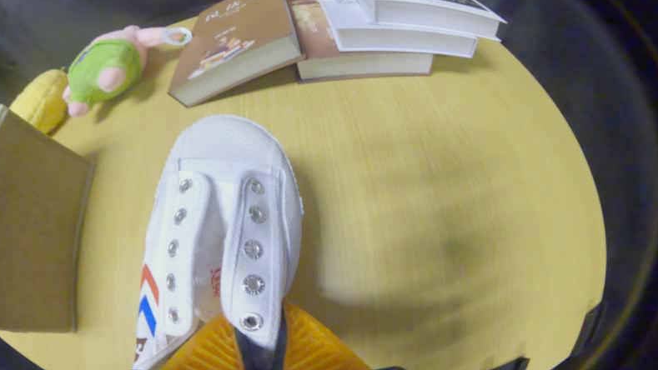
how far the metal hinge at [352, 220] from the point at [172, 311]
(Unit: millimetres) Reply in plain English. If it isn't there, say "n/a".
n/a
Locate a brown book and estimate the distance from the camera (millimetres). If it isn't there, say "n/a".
[239, 41], 257 millimeters
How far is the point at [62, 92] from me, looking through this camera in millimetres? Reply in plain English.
319 millimeters or so.
